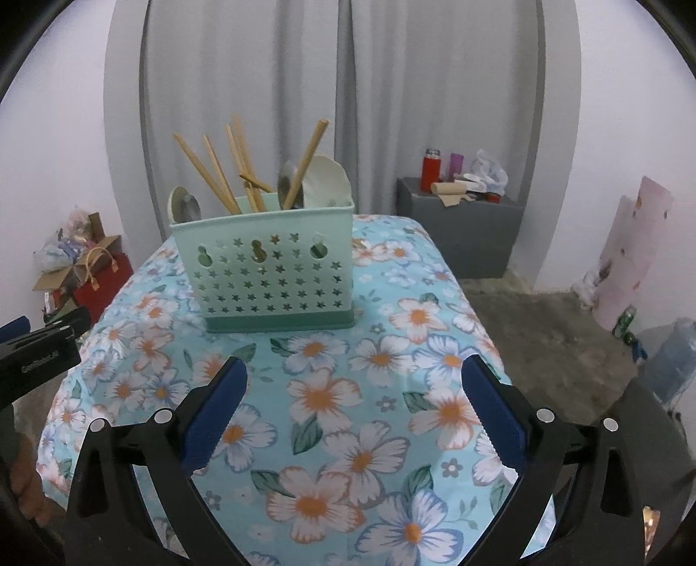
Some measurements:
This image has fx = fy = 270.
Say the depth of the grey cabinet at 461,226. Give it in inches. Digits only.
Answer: 40.7
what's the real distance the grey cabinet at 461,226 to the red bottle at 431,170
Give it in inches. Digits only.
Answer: 10.5
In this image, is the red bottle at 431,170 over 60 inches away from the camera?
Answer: No
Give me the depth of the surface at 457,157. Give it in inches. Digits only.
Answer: 42.6
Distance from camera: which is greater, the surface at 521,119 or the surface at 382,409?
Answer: surface at 521,119
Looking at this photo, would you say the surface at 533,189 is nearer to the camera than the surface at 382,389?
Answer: No
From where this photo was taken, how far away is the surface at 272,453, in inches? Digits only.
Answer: 7.3
